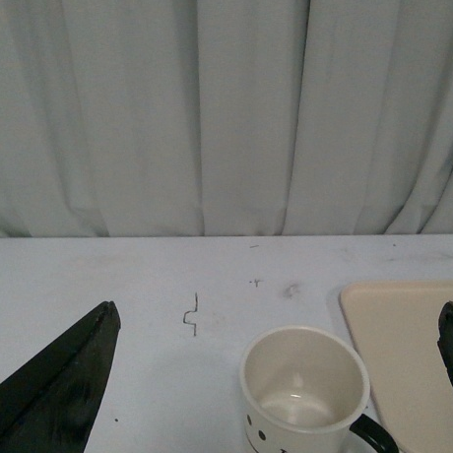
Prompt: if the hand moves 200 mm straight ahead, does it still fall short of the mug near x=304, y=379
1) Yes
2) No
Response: 2

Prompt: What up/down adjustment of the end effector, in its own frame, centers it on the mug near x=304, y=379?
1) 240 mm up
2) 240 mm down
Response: 2

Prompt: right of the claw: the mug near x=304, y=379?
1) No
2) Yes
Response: 2

